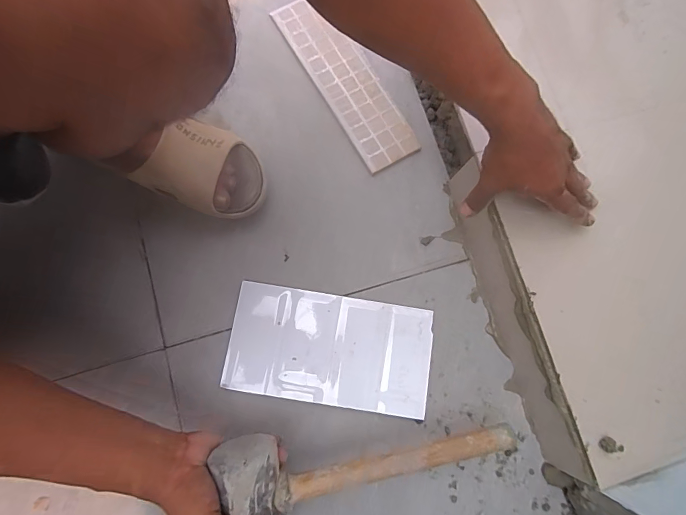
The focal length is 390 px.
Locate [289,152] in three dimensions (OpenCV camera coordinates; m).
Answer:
(-0.075, -0.147, 0.553)

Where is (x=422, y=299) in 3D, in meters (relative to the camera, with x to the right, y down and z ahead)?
(0.104, 0.055, 0.512)

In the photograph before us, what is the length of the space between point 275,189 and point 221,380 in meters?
0.257

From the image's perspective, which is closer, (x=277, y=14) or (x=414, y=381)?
(x=414, y=381)

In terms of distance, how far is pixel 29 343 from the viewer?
0.475m

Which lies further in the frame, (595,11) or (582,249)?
(595,11)

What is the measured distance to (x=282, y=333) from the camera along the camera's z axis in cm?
48.9

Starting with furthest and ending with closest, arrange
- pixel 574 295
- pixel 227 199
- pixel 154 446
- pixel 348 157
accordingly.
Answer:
pixel 348 157
pixel 227 199
pixel 574 295
pixel 154 446

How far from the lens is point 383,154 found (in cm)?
54.7

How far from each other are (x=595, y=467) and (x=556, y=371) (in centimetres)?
9.8

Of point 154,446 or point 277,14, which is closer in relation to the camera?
point 154,446

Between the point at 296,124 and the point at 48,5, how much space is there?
0.433m

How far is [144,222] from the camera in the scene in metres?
0.514

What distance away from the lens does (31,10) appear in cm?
13.7

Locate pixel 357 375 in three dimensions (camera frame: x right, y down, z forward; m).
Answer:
(0.018, 0.144, 0.482)

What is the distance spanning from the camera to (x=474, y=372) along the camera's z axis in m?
0.498

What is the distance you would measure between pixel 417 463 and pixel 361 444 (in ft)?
0.297

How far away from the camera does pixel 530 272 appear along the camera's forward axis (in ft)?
1.428

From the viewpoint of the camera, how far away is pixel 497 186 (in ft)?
1.289

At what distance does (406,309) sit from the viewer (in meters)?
0.505

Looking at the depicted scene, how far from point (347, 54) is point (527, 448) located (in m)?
0.578

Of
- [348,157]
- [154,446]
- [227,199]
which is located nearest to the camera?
[154,446]

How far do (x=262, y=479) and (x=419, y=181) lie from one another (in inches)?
15.90
